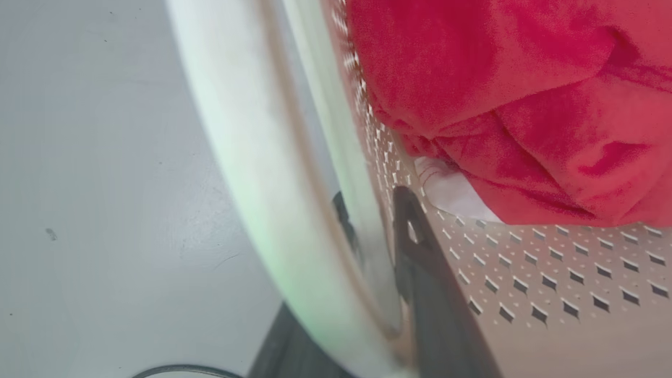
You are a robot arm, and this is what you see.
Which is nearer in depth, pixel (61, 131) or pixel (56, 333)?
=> pixel (61, 131)
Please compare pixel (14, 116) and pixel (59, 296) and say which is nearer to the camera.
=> pixel (14, 116)
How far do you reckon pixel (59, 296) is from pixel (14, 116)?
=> around 7.8 in
